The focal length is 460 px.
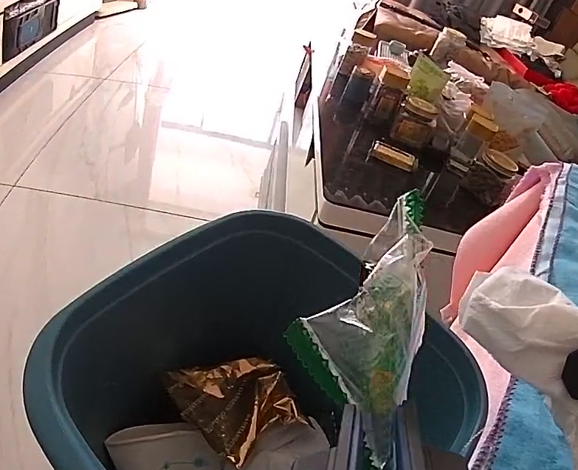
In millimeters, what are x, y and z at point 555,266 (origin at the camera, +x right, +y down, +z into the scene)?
(154, 15, 232)

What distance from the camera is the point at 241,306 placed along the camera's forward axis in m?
0.270

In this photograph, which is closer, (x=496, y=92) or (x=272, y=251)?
(x=272, y=251)

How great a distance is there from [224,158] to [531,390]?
1.435 m

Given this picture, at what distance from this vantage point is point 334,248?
0.249 meters

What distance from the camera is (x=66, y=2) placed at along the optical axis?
1763 millimetres

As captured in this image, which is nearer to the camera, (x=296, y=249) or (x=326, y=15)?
(x=296, y=249)

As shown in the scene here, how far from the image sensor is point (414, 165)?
2.940ft

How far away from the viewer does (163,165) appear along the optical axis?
54.82 inches

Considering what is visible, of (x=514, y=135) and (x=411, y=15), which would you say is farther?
(x=411, y=15)

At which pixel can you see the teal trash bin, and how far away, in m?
(76, 356), 0.174 m

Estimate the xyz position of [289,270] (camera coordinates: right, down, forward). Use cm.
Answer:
(0.0, 2.0, 26.0)

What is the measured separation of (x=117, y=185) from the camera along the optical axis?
1262mm

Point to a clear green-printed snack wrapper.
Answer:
(371,341)

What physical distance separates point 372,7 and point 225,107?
2.334 ft

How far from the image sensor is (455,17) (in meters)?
2.461

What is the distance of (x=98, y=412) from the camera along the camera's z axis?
0.209 m

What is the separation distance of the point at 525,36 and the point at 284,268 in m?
2.869

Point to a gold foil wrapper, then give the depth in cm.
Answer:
(235,400), 25.1 cm

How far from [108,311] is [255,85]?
1.965 m
